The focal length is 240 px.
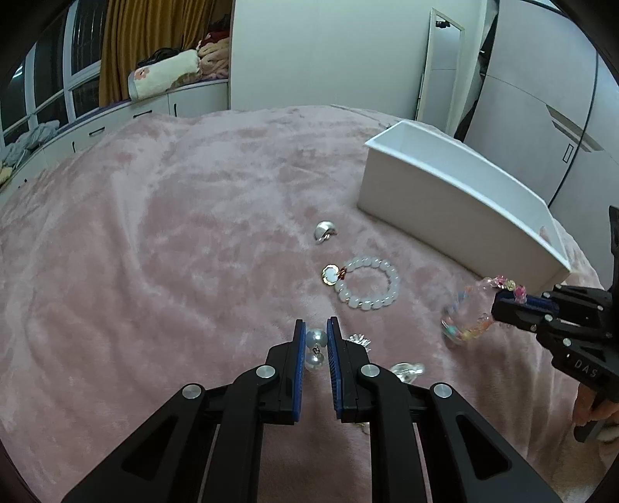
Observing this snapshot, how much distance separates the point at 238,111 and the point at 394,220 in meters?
0.587

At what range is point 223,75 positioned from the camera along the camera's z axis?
1.005 metres

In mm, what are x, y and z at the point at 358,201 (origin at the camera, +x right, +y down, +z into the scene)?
(61, -85, 300)

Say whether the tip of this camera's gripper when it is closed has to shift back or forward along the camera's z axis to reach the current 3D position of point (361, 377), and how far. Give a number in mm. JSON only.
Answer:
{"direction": "back", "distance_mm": 54}

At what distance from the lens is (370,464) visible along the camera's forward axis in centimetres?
11.4

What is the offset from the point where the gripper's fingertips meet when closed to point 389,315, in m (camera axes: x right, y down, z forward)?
(0.068, 0.008, 0.068)

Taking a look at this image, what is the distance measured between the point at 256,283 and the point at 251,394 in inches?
4.93

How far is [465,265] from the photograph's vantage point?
0.850ft

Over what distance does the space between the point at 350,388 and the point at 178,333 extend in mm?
126

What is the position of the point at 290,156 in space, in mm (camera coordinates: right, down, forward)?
(-36, -184, 365)

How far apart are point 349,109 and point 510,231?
649mm

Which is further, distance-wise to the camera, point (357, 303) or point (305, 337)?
point (357, 303)

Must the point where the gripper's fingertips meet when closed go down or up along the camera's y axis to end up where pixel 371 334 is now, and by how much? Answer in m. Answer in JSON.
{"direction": "down", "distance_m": 0.021}

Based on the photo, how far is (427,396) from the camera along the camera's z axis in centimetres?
6.7

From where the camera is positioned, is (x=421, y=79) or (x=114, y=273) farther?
(x=421, y=79)

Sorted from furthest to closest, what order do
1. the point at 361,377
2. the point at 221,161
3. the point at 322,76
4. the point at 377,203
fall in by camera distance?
the point at 322,76
the point at 221,161
the point at 377,203
the point at 361,377

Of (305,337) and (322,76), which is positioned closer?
(305,337)

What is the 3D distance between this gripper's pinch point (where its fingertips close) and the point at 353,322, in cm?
7.1

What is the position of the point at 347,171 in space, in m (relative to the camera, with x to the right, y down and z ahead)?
(0.056, -0.152, 0.353)

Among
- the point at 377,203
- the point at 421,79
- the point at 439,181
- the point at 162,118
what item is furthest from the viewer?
the point at 421,79

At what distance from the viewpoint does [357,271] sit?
22.6 centimetres

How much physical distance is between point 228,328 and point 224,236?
0.093 metres

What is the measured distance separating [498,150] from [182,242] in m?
1.987

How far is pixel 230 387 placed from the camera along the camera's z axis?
7.1 cm

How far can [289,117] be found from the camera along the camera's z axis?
52.3cm

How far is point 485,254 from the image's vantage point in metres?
0.229

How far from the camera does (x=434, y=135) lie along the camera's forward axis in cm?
30.2
